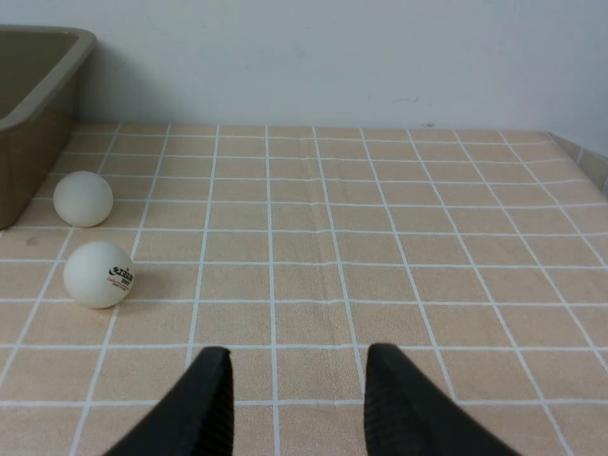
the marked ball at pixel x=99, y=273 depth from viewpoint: 0.326 m.
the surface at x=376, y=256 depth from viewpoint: 0.411 m.
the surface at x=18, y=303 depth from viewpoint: 0.347 m.
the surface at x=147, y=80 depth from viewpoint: 0.553 m.
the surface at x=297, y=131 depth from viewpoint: 0.580 m.
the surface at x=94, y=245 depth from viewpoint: 0.339 m.
